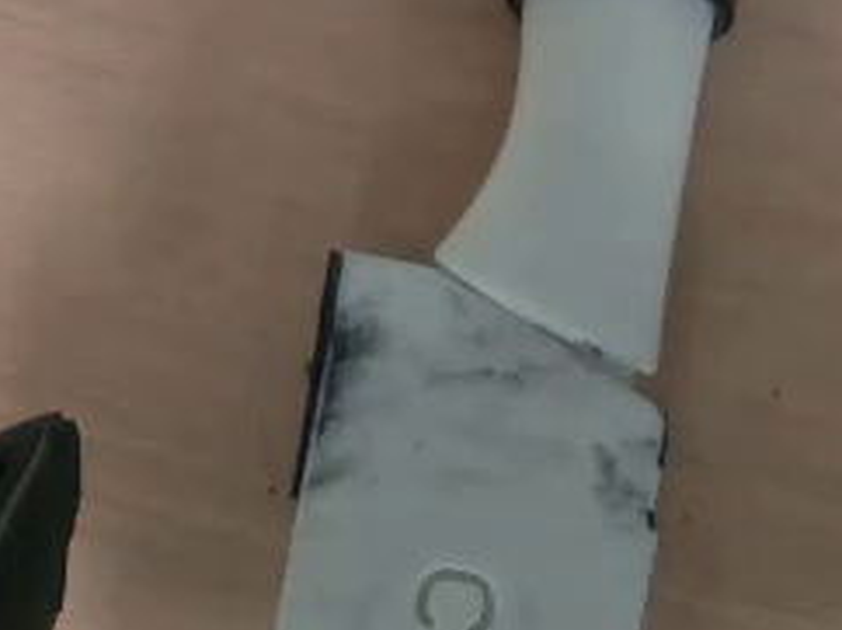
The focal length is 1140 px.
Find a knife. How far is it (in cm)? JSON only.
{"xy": [485, 436], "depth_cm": 14.0}
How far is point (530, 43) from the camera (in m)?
0.15
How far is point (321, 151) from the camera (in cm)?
16.1
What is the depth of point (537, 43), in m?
0.15
